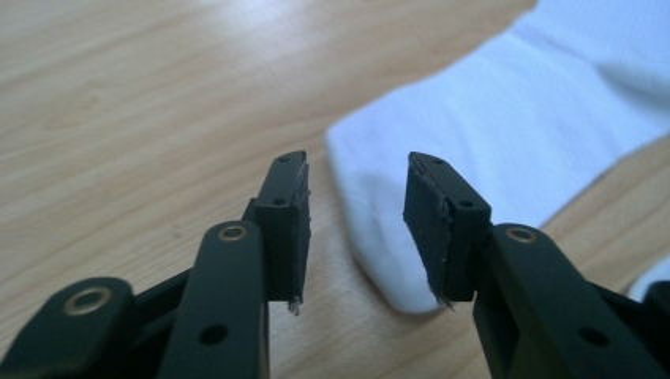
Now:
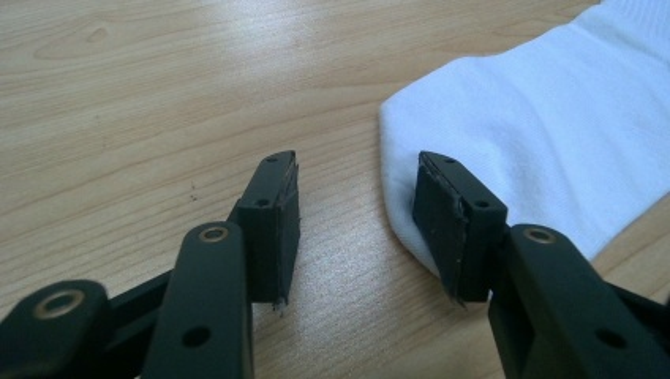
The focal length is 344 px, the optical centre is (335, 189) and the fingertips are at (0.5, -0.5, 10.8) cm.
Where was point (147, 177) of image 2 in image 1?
[141, 222]
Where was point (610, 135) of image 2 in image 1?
[533, 142]
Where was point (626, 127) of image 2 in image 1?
[550, 133]
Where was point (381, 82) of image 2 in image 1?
[329, 114]
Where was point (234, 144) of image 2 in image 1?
[207, 186]
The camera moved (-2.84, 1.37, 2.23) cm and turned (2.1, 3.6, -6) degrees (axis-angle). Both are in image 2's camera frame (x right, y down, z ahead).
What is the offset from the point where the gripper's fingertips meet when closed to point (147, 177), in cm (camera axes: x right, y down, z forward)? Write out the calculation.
Match in image 1: (141, 222)
Lens distortion: small
With the camera's turn undone = (141, 222) rotated by (-2.1, -3.6, 6) degrees = (108, 214)
Shift in x = 108 − 147 = -39 px
Pixels from centre = 108 − 335 = -227 px
Depth = (focal length × move right − pixels from centre × move ahead) / shift = (344 × (-2.84) − (-227) × 2.23) / (-39) = (-976.96 − (-506.21)) / (-39) = -470.75 / (-39) = 12.1 cm
Right of the camera = (x − centre x) × depth / focal length = (147 − 335) × 12.1 / 344 = -6.6 cm
Down from the camera = (y − centre y) × depth / focal length = (177 − 189) × 12.1 / 344 = -0.4 cm
Offset = (right, down, depth) − fingertips = (-6.6, -0.4, 12.1) − (0.5, -0.5, 10.8) = (-7.1, 0.1, 1.3) cm
Would the fingertips close on that exact spot? no
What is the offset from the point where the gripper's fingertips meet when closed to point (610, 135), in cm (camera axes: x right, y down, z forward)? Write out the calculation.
Match in image 1: (533, 142)
Lens distortion: small
With the camera's turn undone = (533, 142) rotated by (-2.1, -3.6, 6) degrees = (508, 175)
Shift in x = 508 − 610 = -102 px
Pixels from centre = 508 − 335 = 173 px
Depth = (focal length × move right − pixels from centre × move ahead) / shift = (344 × (-2.84) − 173 × 2.23) / (-102) = (-976.96 − 385.79) / (-102) = -1362.75 / (-102) = 13.4 cm
Right of the camera ≈ 10.9 cm
Down from the camera ≈ -2.1 cm
Offset = (right, down, depth) − fingertips = (10.9, -2.1, 13.4) − (0.5, -0.5, 10.8) = (10.4, -1.6, 2.6) cm
Would the fingertips close on that exact spot? no
